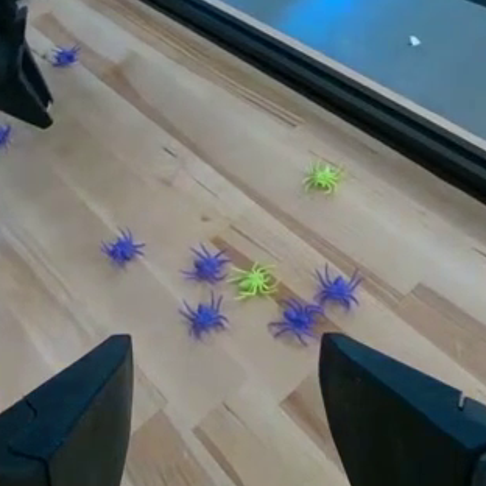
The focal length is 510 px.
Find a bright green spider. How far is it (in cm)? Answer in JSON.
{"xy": [254, 281], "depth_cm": 32.6}
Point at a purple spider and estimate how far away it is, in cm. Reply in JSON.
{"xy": [337, 292], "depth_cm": 31.0}
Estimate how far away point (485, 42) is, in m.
1.535
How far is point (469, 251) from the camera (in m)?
0.305
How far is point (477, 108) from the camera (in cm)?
142.0
